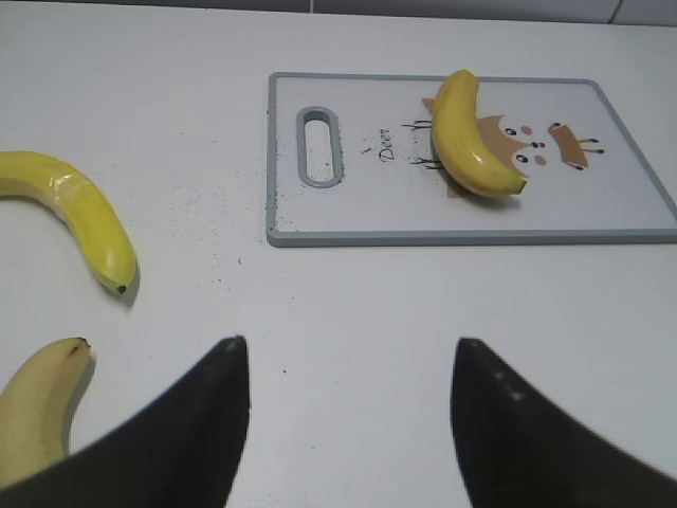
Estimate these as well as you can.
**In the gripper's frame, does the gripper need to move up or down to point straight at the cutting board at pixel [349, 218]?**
down

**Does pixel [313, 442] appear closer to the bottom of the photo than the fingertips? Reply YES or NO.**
YES

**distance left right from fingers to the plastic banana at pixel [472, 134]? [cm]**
right 10.8 centimetres

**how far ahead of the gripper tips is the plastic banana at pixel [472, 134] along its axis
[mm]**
approx. 345 millimetres

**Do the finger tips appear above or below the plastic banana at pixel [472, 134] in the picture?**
below

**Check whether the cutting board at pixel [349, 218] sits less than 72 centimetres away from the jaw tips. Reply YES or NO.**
YES

